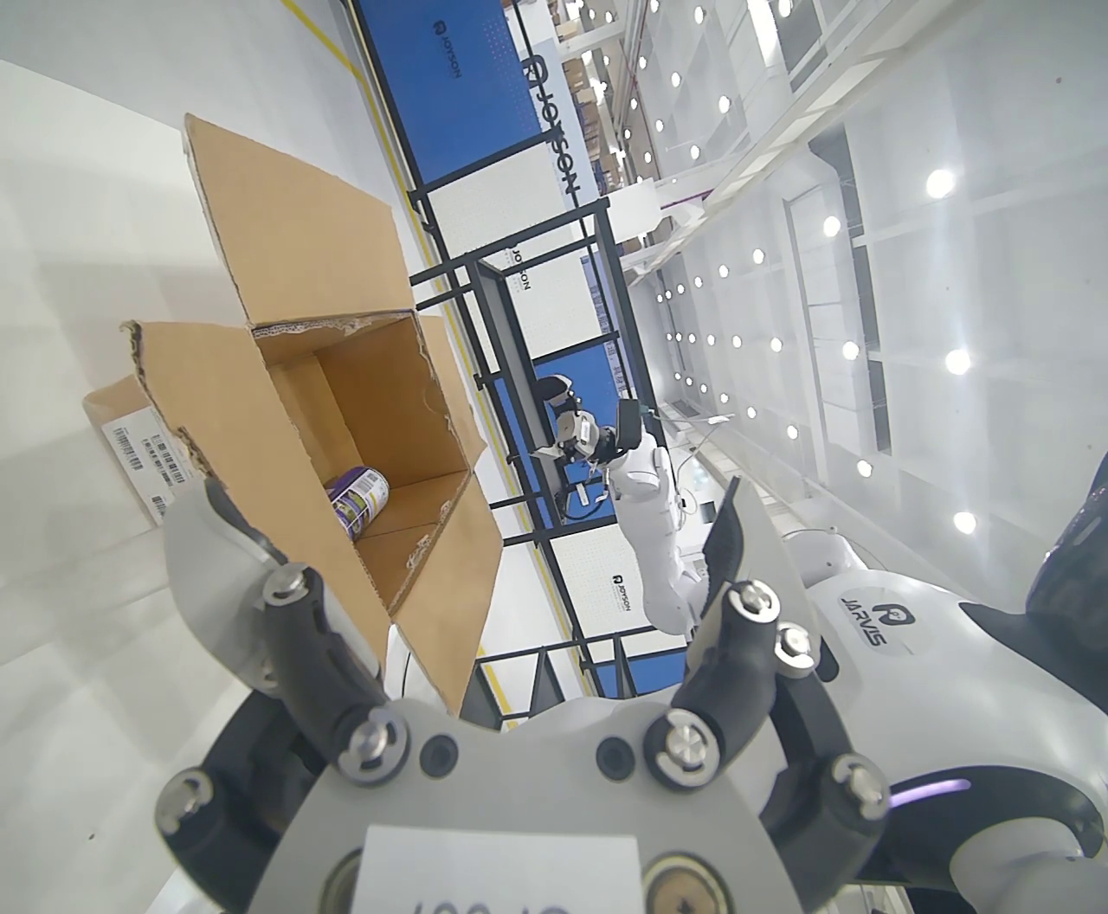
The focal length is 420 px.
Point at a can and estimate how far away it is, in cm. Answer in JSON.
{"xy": [359, 493], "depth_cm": 47.8}
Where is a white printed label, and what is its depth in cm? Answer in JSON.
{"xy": [156, 465], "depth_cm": 29.3}
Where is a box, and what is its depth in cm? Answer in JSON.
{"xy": [329, 379], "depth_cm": 56.3}
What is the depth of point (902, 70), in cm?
303.1
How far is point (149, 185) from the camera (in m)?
0.369
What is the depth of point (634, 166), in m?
5.209
